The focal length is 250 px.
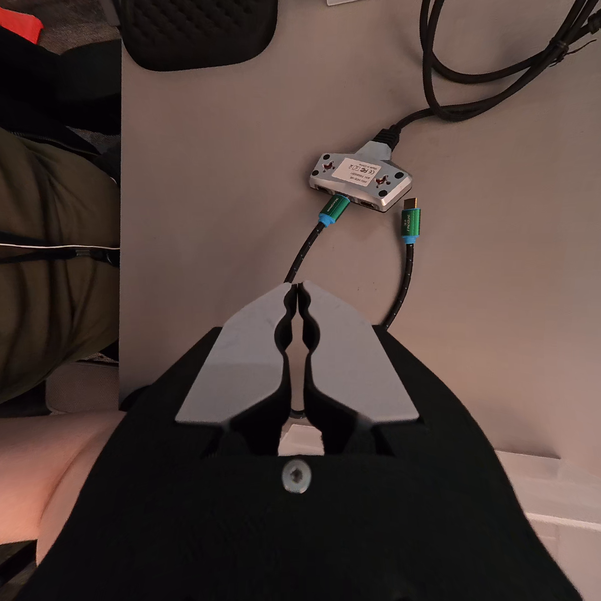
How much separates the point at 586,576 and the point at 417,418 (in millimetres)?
374

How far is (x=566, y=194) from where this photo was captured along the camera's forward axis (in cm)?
24.6

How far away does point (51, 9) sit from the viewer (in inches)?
45.99

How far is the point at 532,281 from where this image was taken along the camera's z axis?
249mm

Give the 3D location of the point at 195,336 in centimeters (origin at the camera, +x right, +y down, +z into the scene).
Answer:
(-12.2, 4.2, 29.3)

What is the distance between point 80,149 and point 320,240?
2.113ft

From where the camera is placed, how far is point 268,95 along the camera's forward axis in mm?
287

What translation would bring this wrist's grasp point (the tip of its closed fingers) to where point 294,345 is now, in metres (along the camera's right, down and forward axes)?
(-0.006, 0.057, 0.134)

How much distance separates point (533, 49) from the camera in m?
0.252

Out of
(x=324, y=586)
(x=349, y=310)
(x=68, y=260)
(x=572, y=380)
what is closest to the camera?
(x=324, y=586)

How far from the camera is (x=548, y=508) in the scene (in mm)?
161

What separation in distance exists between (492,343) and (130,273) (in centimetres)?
40.9

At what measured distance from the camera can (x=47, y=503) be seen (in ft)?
0.723

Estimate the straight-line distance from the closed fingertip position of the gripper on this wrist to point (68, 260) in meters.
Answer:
0.359

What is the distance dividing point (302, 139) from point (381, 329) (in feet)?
0.879

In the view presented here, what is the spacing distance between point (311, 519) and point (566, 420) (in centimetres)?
33.1

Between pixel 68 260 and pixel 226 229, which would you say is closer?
pixel 226 229

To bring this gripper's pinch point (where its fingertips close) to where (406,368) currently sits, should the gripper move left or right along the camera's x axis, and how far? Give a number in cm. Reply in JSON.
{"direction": "right", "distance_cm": 3.4}

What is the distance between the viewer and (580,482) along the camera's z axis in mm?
200

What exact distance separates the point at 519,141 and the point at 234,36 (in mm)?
319

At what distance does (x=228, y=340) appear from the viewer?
90mm

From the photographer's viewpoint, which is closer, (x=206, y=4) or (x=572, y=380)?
(x=572, y=380)

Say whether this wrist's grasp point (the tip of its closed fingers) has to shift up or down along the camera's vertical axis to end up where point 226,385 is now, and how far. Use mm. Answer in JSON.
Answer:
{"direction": "down", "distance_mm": 32}

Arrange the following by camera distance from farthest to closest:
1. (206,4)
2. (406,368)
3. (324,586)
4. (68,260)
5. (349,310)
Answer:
(68,260) → (206,4) → (349,310) → (406,368) → (324,586)

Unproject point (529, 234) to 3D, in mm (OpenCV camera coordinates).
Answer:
(227, -65, 250)

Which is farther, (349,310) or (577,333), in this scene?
(577,333)

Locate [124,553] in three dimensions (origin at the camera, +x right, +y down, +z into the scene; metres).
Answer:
(-0.029, 0.041, 0.041)
